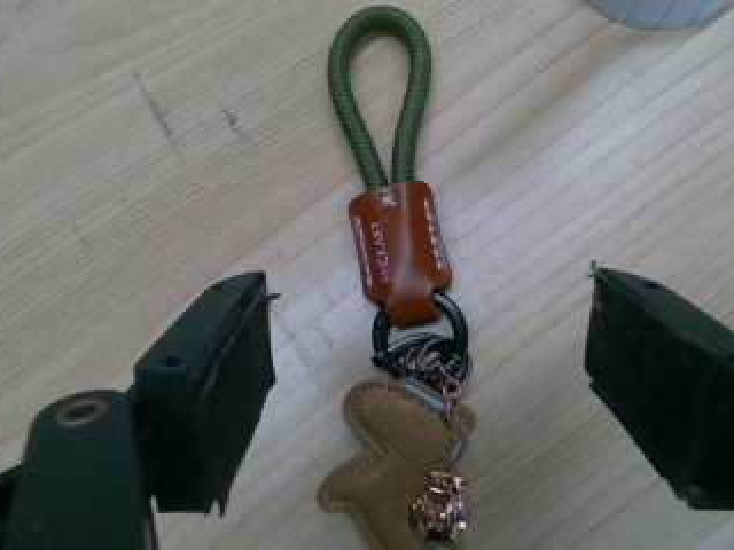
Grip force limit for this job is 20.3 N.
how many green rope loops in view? just one
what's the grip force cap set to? 20.3 N
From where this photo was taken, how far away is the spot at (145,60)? 178 mm
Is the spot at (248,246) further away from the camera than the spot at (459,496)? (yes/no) Yes
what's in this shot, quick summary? A keychain with a green rope loop, brown leather tab and tan animal-shaped charm lies on a light wooden surface between two dark gripper jaws, with part of a greyish object at the top right edge.
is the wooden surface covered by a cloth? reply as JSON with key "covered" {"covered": false}
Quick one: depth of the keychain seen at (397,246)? 146 mm
